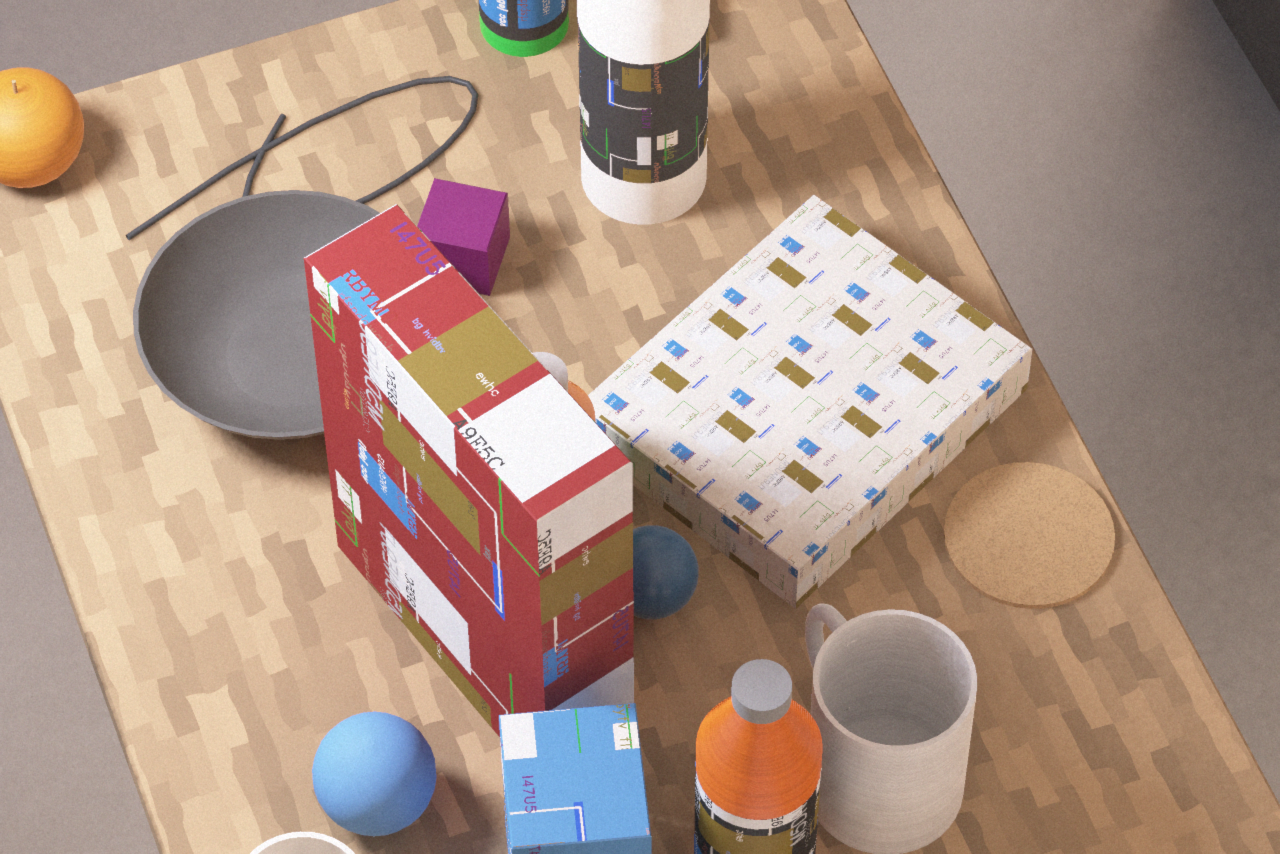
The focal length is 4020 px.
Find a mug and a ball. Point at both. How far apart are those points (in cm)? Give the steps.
Mug: at (896, 704), depth ≈ 220.4 cm
Ball: at (374, 773), depth ≈ 213.1 cm
Offset in the image plane ≈ 28.3 cm
Depth offset = 220.4 − 213.1 = 7.3 cm
Straight-line distance = √(offset in the image plane² + depth offset²) = √(28.3² + 7.3²) = 29.2 cm
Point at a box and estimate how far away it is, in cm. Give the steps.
Position in the image: (808, 398)
Edge pixels: (676, 517), (929, 276)
Apparent span = √((929 − 676)² + (517 − 276)²) = 349 px
Physical span ≈ 21.0 cm
Distance from the camera = focal length × physical span ÷ apparent span = 4020 × 21.0 ÷ 349 = 241.9 cm
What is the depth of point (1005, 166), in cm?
363.2
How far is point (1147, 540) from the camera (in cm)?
340.4
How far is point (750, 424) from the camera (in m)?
2.283
